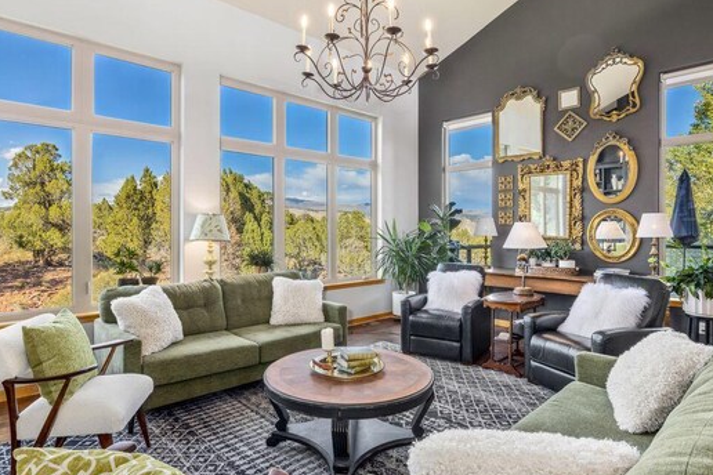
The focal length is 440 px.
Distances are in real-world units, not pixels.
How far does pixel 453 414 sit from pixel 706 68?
4.13 m

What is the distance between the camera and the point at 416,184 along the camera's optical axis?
682 cm

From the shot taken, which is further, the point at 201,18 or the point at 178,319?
the point at 201,18

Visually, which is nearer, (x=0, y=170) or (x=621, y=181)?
(x=0, y=170)

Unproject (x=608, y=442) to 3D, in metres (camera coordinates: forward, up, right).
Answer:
(1.06, -0.49, 0.60)

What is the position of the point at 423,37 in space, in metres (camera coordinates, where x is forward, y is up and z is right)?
(5.73, 2.58, 0.86)

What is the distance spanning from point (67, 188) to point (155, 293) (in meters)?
1.41

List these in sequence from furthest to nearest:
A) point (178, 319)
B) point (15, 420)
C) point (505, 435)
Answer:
point (178, 319)
point (15, 420)
point (505, 435)

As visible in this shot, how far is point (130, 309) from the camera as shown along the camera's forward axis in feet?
10.2

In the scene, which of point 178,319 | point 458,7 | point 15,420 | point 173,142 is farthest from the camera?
point 458,7

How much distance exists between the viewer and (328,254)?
5979 mm

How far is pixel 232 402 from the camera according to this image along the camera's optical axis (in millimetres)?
3364

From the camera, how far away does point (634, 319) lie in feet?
10.7

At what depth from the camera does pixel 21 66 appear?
12.0ft

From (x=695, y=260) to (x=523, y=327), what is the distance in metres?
2.04

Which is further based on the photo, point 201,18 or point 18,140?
point 201,18

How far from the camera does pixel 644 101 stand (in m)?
4.65

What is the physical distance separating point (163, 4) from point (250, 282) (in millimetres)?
2875

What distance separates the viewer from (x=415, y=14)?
5.39 metres

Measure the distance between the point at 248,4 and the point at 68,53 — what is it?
190 cm

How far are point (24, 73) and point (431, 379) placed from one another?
4070 mm

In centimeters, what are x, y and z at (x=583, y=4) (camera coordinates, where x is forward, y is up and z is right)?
(504, 263, 257)

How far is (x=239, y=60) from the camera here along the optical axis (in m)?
4.91
